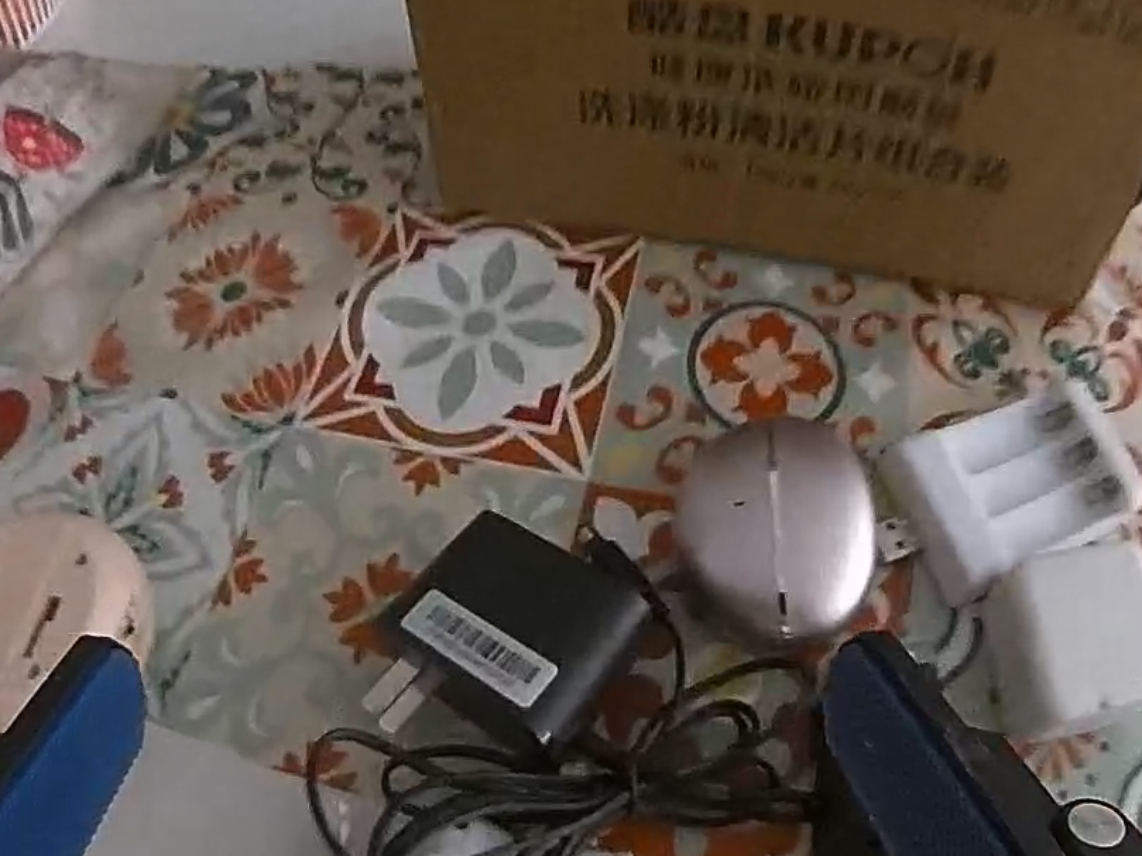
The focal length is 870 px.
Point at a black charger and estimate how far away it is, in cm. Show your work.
Location: (517, 627)
Endpoints: (455, 713), (575, 550)
Size in pixels = sqrt((575 - 455)**2 + (713 - 550)**2) = 202 px
Physical size ~ 4.6 cm
Depth = focal length * physical size / size in pixels = 870 * 4.6 / 202 = 19.8 cm
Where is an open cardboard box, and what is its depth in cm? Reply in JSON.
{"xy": [778, 48], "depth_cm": 22.2}
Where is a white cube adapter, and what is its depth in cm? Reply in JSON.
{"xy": [1089, 642], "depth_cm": 16.5}
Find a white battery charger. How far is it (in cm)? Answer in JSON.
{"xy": [1011, 479], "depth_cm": 21.4}
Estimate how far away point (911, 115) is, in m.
0.22
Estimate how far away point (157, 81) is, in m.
0.35
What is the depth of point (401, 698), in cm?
19.3
